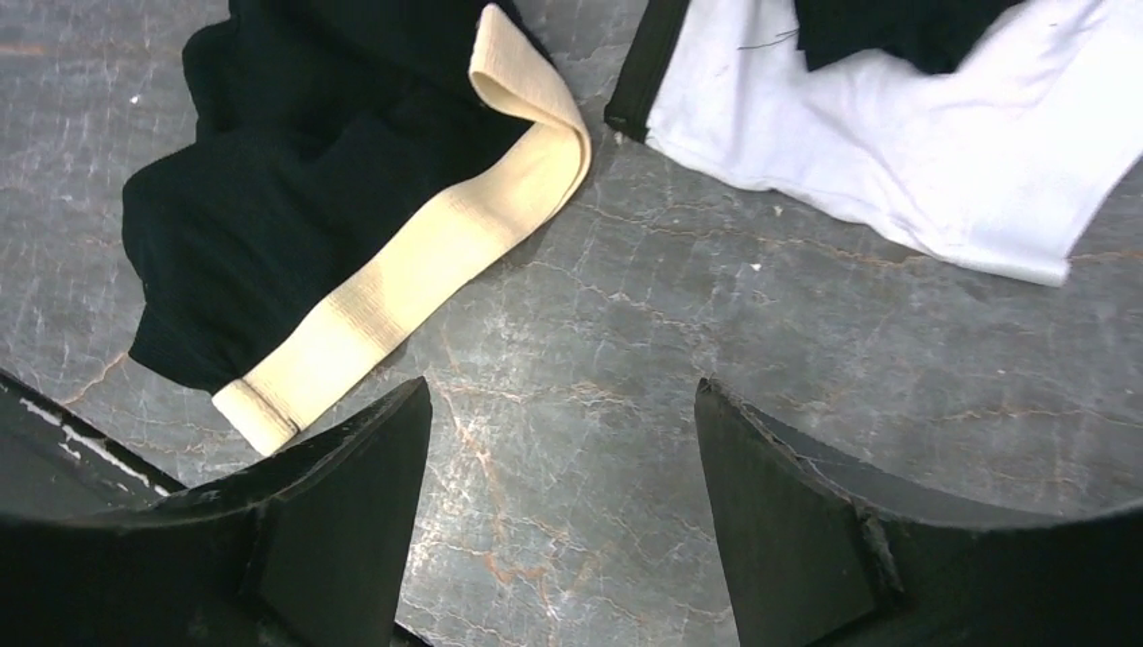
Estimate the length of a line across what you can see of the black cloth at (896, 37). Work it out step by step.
True span ~ 6.4 cm
Endpoints: (798, 37), (980, 37)
Apparent span = 980 - 798 = 182 px
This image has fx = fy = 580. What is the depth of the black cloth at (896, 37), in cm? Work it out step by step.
Depth = focal length * true span / apparent span = 580 * 6.4 / 182 = 20.4 cm
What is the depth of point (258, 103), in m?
0.266
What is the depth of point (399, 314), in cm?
25.3
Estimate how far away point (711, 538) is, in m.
0.218
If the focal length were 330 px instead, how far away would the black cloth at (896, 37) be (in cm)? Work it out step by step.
Depth = focal length * true span / apparent span = 330 * 6.4 / 182 = 11.6 cm
